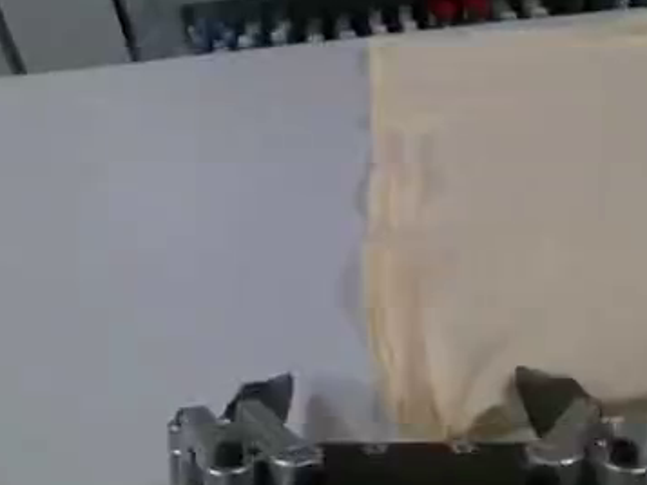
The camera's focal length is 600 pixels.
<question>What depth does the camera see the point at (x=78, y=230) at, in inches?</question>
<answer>14.7 inches.</answer>
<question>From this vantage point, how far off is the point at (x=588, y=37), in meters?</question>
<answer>0.522 meters.</answer>
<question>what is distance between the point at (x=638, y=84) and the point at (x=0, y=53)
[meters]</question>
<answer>2.044 meters.</answer>
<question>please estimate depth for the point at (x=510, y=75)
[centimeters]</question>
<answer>47.3 centimeters.</answer>
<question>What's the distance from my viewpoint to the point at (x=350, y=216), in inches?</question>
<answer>13.4 inches.</answer>
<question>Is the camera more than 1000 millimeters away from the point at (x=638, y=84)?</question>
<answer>No.</answer>
